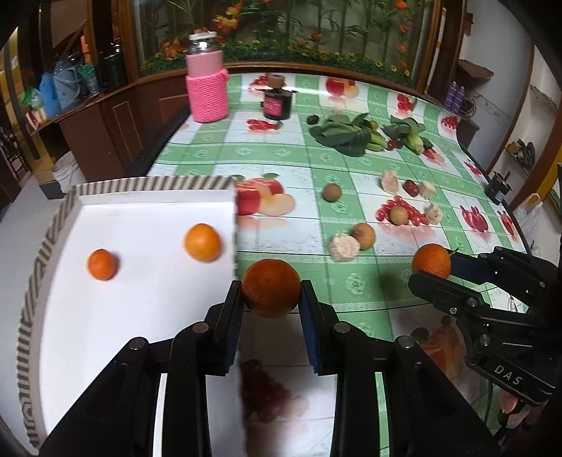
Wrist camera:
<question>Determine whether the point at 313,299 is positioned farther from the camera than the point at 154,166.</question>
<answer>No.</answer>
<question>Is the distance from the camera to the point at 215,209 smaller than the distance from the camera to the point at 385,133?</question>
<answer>Yes.</answer>
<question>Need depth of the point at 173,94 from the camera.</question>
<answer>Approx. 974 mm.</answer>
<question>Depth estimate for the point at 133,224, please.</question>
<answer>Approx. 209 mm.</answer>
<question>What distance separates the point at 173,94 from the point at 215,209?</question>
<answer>Approx. 1172 mm.</answer>
